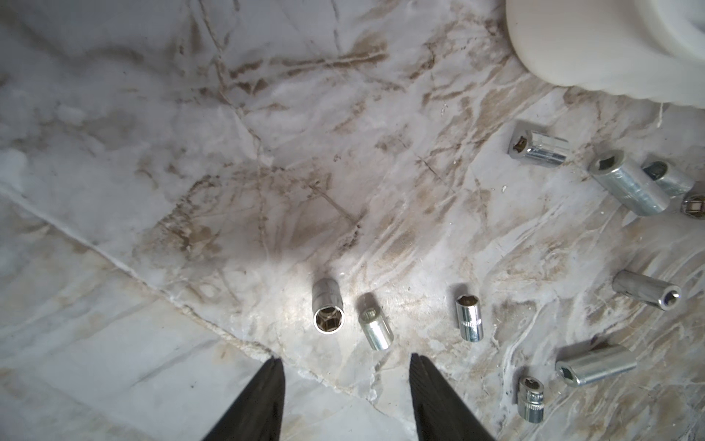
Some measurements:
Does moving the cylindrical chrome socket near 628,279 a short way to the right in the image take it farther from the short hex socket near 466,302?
yes
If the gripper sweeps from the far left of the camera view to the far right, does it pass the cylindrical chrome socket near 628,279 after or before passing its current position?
after
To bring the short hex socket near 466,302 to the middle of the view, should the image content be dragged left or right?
left
